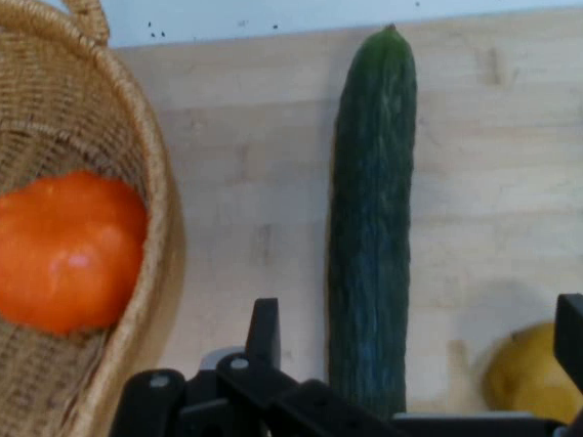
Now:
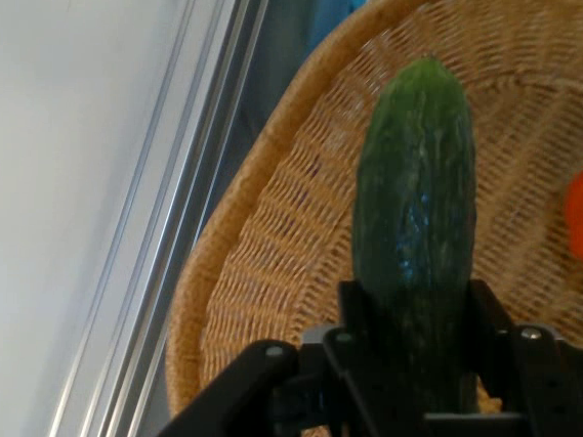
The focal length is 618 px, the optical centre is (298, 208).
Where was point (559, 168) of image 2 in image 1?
hidden
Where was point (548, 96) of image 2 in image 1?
[21, 141]
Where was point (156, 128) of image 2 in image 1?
out of view
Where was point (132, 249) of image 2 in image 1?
out of view
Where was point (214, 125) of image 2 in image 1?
out of view
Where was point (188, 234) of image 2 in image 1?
out of view
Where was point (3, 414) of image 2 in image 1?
out of view
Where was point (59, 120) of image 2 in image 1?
out of view
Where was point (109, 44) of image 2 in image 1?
out of view
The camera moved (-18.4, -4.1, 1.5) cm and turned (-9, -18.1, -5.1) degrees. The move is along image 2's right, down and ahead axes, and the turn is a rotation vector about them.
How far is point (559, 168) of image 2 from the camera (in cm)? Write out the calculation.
Match in image 1: hidden, so can't triangulate
Depth ≈ 36.4 cm
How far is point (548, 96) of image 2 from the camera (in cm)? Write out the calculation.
Match in image 1: (21, 141)
Lens distortion: small
With the camera's turn undone = (21, 141) rotated by (9, 18.1, 5.1) degrees = (238, 34)
Disparity in x = 238 − 548 = -310 px
Pixels from centre = 238 − 298 = -60 px
Depth = (focal length × move right − pixels from centre × move ahead) ÷ disparity = (618 × (-18.4) − (-60) × 1.5) ÷ (-310) = (-11371.2 − (-90)) ÷ (-310) = -11281.2 ÷ (-310) = 36.4 cm
